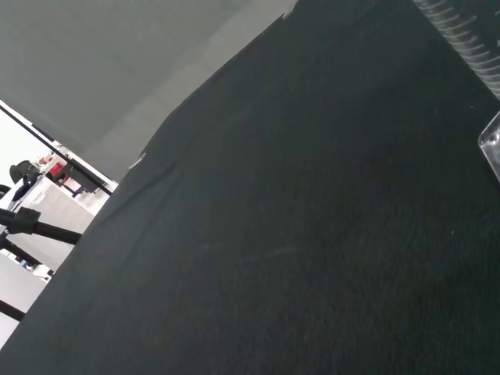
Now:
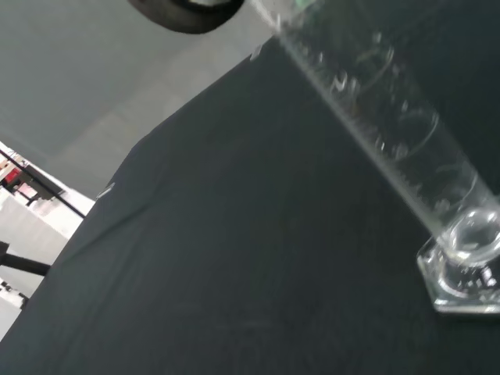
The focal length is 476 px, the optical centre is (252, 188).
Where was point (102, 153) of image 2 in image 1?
[139, 138]
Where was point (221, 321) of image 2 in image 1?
[245, 256]
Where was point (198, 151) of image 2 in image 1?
[227, 108]
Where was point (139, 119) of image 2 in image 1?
[174, 102]
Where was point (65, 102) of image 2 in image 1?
[102, 87]
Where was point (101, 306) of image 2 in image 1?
[125, 262]
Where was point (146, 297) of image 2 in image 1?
[169, 246]
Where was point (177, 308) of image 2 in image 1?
[200, 251]
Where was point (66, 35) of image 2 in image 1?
[101, 18]
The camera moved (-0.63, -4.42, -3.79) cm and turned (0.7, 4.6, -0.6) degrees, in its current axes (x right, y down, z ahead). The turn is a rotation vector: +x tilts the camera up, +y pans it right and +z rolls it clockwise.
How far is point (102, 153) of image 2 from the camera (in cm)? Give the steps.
In image 1: (139, 138)
Lens distortion: small
Without the rotation = (139, 138) rotated by (-0.7, -4.6, 0.6) degrees = (98, 141)
Disparity in y = 141 - 153 = -12 px
Pixels from centre = 141 - 188 = -47 px
Depth = (focal length * move down - pixels from centre * move ahead) / disparity = (476 * (-4.42) - (-47) * (-3.79)) / (-12) = (-2103.92 - 178.13) / (-12) = -2282.05 / (-12) = 190.2 cm
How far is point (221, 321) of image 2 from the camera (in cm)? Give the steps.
In image 1: (245, 256)
Lens distortion: small
Without the rotation = (245, 256) rotated by (-0.7, -4.6, 0.6) degrees = (206, 262)
Disparity in y = 262 - 321 = -59 px
Pixels from centre = 262 - 188 = 74 px
Depth = (focal length * move down - pixels from centre * move ahead) / disparity = (476 * (-4.42) - 74 * (-3.79)) / (-59) = (-2103.92 - (-280.46)) / (-59) = -1823.46 / (-59) = 30.9 cm
